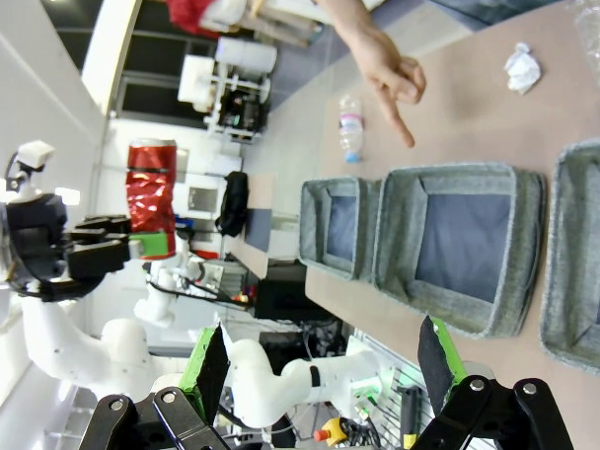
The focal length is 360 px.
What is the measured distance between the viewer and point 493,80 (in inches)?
19.20

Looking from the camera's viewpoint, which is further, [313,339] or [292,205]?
[292,205]

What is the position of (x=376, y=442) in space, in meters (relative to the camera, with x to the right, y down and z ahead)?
(0.208, 0.578, 0.831)

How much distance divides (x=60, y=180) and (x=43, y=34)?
1.625 metres

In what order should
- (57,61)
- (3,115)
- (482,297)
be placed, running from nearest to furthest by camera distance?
(482,297), (3,115), (57,61)

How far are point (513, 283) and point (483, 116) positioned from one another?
279mm

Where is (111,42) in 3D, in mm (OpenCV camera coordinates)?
(-2498, -2453, 3942)

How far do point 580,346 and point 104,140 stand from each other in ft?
19.234

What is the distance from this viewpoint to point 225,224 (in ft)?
7.676

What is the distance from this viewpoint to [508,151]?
1.520 ft

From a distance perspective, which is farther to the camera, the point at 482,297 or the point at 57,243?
the point at 482,297

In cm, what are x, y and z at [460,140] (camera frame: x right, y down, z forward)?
(27.0, -14.3, 56.0)

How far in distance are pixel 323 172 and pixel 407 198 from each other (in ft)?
1.496

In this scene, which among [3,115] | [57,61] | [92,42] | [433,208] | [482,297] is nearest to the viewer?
[482,297]

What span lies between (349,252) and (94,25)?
4793 mm

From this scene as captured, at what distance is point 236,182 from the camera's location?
230.7cm

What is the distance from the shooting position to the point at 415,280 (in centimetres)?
62.6

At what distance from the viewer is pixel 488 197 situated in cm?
49.1

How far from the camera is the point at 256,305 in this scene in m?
1.949

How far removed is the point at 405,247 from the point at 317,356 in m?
2.433

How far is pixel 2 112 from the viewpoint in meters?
1.866

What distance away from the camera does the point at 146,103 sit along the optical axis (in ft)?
16.428

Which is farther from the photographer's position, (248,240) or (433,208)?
(248,240)
